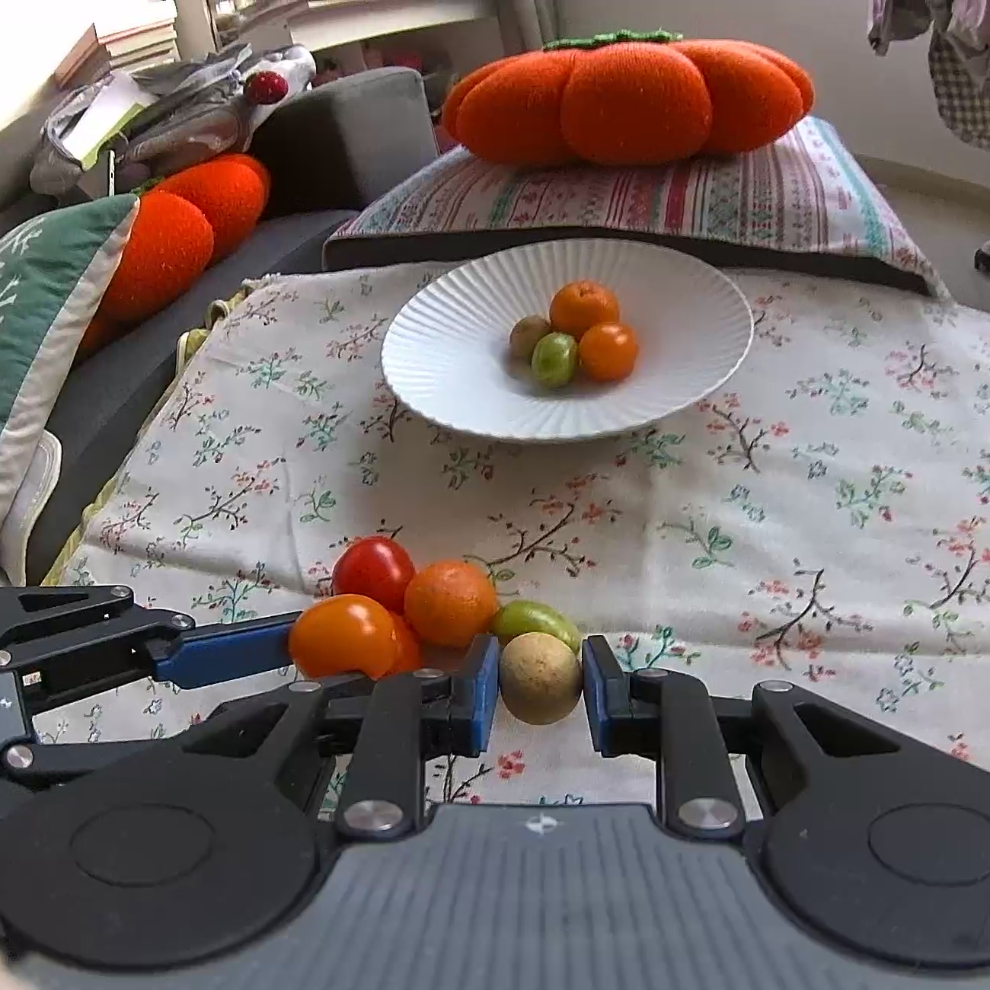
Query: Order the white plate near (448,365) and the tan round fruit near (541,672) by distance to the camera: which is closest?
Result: tan round fruit
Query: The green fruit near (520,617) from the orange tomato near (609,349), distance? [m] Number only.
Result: 0.168
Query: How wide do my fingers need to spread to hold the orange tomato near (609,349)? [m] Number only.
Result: 0.034
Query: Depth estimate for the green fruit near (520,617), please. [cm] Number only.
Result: 20.8
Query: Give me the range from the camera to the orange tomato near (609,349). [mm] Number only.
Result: 304
